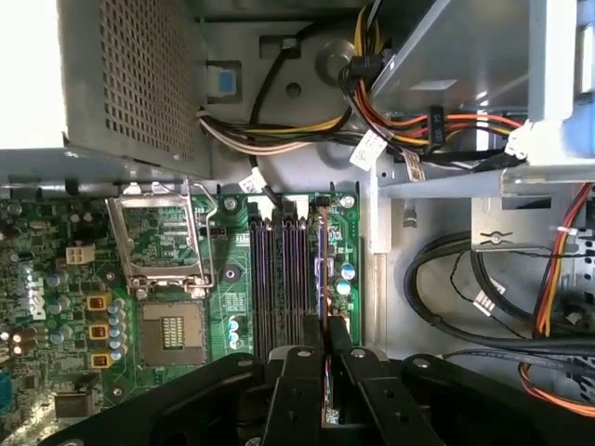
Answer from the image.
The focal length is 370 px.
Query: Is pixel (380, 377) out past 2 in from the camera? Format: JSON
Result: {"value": true}
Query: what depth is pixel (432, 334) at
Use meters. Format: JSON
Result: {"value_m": 0.249}
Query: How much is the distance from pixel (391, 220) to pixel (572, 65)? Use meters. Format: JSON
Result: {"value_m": 0.168}
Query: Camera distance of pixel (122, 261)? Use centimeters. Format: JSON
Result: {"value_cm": 21.5}
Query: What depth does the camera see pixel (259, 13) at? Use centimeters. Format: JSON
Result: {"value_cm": 22.2}
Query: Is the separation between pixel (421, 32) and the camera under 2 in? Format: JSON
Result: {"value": false}
